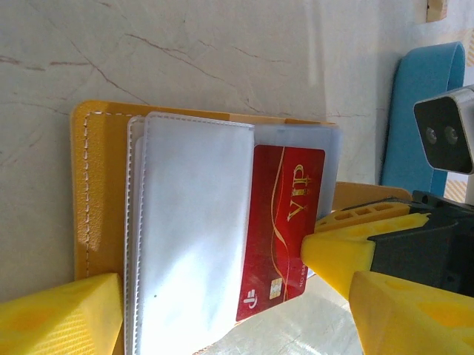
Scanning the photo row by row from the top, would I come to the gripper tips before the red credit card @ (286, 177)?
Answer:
No.
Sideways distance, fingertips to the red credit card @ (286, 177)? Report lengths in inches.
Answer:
It comes to 1.0in to the right.
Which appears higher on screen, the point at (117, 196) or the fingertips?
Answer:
In the picture, the point at (117, 196) appears higher than the fingertips.
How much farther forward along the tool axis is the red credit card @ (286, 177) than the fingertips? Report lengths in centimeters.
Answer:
It's 6.0cm.
